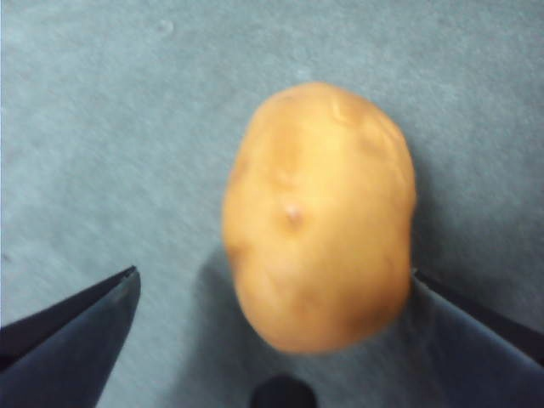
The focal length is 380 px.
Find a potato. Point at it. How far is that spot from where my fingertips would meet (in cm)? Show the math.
Where the fingertips would meet: pixel (278, 276), depth ≈ 13.4 cm
Potato: pixel (320, 201), depth ≈ 10.1 cm
Ahead = object depth − fingertip depth = 10.1 − 13.4 = -3.3 cm
Right of the fingertips ≈ 1.1 cm
Down from the fingertips ≈ -2.6 cm
Distance = √(ahead² + right² + down²) = √((-3.3)² + 1.1² + (-2.6)²) = 4.3 cm
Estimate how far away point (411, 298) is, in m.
0.13
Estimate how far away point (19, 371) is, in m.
0.07
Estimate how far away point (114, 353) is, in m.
0.11
